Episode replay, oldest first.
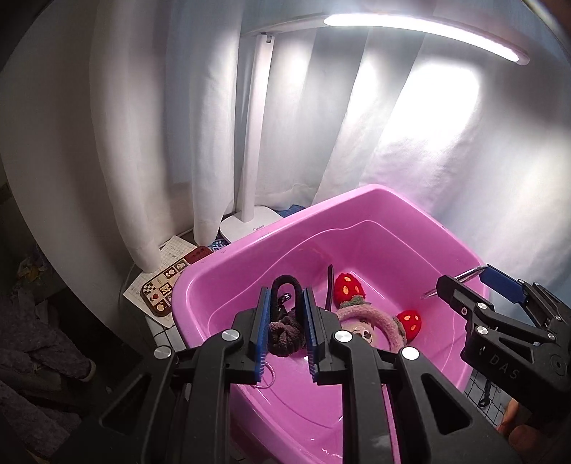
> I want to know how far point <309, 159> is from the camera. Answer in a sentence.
The distance from the camera to point <309, 159> comes out to 18.5 inches.
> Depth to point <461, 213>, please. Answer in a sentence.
The z-distance from the camera to point <461, 213> is 11.3 inches.
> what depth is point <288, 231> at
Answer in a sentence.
The range from the camera to point <288, 231> is 9.2 inches.
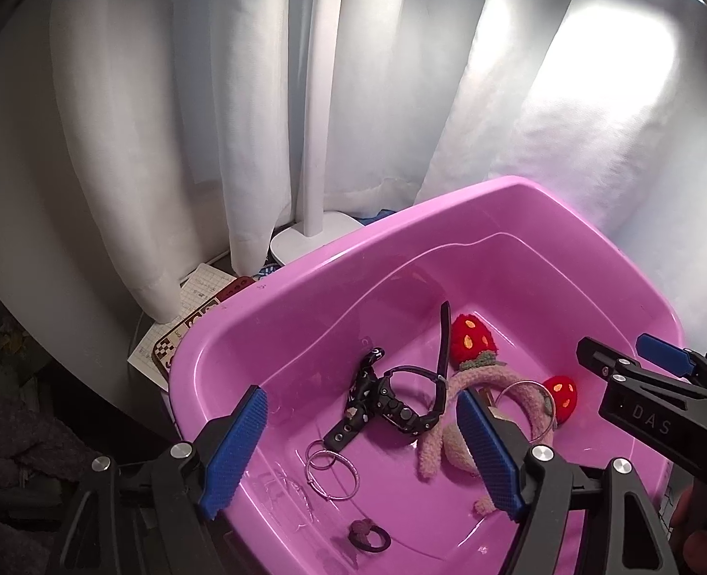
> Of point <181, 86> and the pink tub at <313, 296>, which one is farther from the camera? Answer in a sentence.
Measured from the camera, the farther of the pink tub at <313, 296> and point <181, 86> is point <181, 86>.
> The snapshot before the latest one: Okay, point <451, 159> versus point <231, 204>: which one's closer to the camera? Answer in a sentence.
Of point <231, 204> and point <451, 159>, the one nearer the lens is point <451, 159>.
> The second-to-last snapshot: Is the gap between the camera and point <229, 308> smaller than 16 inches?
yes
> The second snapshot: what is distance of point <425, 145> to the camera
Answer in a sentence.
Measured from the camera, point <425, 145> is 16.0 inches away.
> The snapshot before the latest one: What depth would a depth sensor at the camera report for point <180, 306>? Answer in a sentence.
Judging by eye, point <180, 306> is 5.7 inches from the camera.
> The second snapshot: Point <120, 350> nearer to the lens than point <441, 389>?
no
